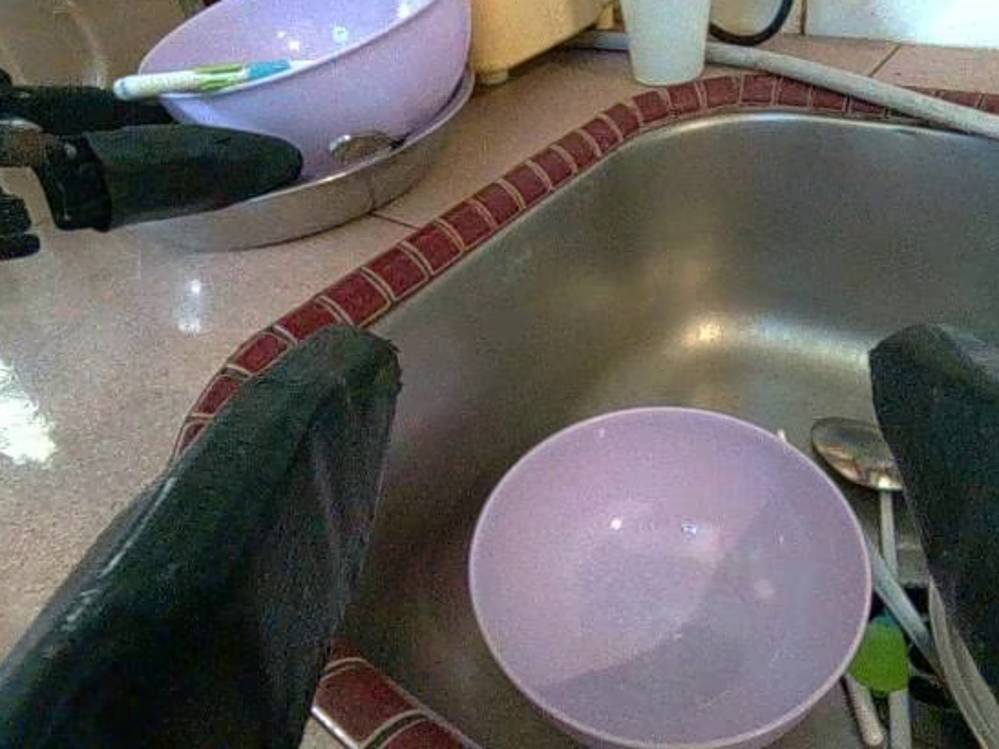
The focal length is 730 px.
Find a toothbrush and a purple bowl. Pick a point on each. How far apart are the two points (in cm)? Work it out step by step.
Toothbrush: at (210, 77), depth ≈ 25.9 cm
Purple bowl: at (671, 574), depth ≈ 27.8 cm
Difference across the image ≈ 24.8 cm
Depth difference = 27.8 − 25.9 = 1.9 cm
Straight-line distance = √(difference across the image² + depth difference²) = √(24.8² + 1.9²) = 24.9 cm
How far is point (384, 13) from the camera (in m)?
0.360
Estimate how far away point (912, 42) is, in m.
0.391
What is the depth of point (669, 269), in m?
0.379
